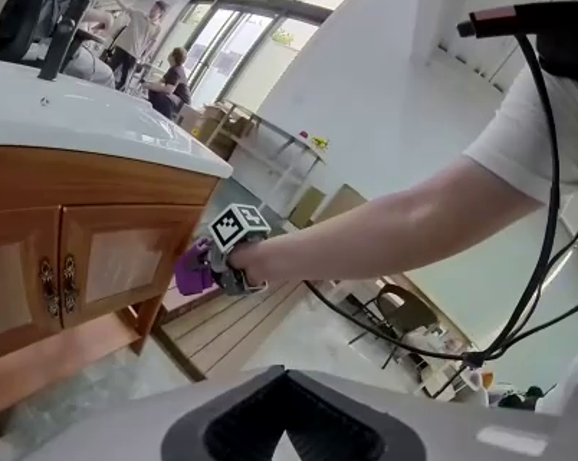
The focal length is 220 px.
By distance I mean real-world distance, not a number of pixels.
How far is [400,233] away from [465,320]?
2760 millimetres

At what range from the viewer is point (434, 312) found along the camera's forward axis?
1.474 meters

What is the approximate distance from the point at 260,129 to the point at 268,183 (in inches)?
26.09

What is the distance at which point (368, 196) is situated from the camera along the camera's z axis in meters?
2.318

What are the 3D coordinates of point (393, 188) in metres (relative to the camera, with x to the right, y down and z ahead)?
(1.111, -0.467, 2.228)

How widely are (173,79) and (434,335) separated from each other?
4.614m

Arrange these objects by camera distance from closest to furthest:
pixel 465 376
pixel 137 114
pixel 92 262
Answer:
pixel 92 262
pixel 137 114
pixel 465 376

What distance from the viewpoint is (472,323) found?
1.959 metres

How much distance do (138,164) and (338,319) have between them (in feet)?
6.649

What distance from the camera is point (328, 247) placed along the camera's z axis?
0.314 meters

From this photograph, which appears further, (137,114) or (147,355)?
(147,355)

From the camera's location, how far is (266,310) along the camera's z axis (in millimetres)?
1245

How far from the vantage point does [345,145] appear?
2.369m

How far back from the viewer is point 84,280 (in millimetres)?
286

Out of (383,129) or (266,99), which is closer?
(383,129)

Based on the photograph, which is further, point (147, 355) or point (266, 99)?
point (266, 99)

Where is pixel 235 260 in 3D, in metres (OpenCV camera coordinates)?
(-0.096, 0.052, 0.374)

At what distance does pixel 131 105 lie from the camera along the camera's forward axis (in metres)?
0.448

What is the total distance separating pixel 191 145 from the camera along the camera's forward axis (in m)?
0.420

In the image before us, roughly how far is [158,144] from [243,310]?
1.011m

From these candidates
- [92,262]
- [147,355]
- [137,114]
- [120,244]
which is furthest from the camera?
[147,355]

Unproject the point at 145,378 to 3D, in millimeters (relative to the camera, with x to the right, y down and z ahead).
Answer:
(-537, 535, 596)

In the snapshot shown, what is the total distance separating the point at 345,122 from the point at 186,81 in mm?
2278
